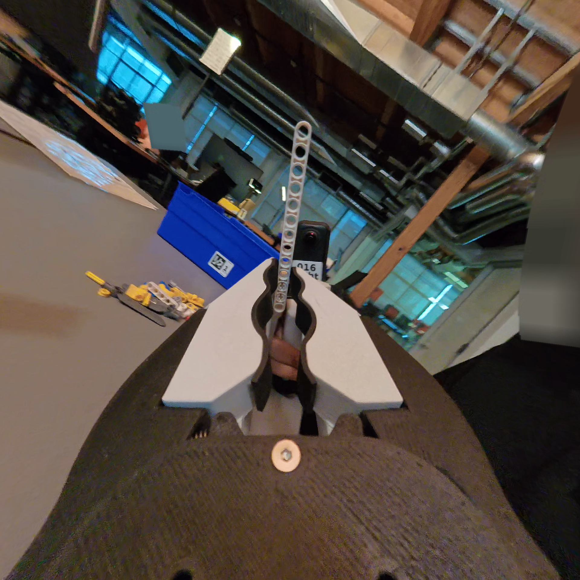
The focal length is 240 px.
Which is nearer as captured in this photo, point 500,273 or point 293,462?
point 293,462

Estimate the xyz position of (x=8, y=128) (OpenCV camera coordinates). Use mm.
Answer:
(-456, -262, 395)

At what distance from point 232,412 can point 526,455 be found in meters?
0.269

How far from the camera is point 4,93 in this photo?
317.8cm

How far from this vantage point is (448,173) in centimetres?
343.0

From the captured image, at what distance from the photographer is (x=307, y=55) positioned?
353.5cm

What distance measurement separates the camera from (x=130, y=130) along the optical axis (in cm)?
213.9

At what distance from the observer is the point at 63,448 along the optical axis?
0.364 ft

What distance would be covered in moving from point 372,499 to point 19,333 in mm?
197

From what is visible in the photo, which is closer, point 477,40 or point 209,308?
point 209,308

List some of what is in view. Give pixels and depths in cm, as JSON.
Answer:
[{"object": "grey worktop", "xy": [62, 251], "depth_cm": 22.8}, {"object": "pale grey perforated beam", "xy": [293, 201], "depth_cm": 11.3}]

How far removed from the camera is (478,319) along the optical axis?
9.857 ft

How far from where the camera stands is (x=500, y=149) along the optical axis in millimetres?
2155

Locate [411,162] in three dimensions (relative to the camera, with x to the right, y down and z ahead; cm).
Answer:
(193.8, -203.4, 387.9)

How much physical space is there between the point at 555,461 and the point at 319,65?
15.361 ft

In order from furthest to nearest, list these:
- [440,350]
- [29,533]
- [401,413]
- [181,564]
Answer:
1. [440,350]
2. [29,533]
3. [401,413]
4. [181,564]

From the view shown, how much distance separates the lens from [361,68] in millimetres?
2358

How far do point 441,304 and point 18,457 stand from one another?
5.775m
